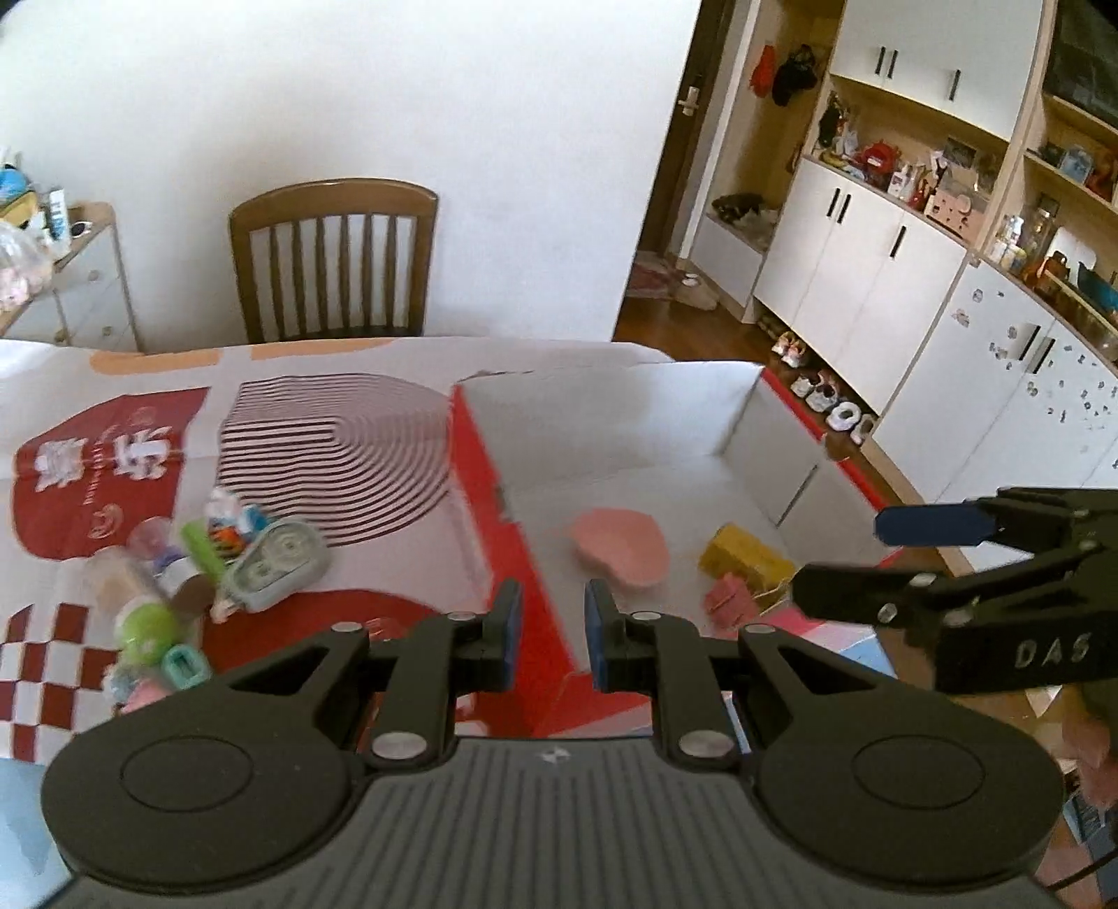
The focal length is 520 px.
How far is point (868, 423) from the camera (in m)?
1.90
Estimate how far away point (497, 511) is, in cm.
28.5
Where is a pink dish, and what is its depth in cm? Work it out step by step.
Location: (622, 541)
Edge pixels: (583, 512), (667, 572)
Size in the image = √((667 - 583)² + (572 - 512)²) = 103 px
Physical size ≈ 7.6 cm
Depth = focal length · physical size / size in the image = 520 · 7.6 / 103 = 38.4 cm
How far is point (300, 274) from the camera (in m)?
1.01
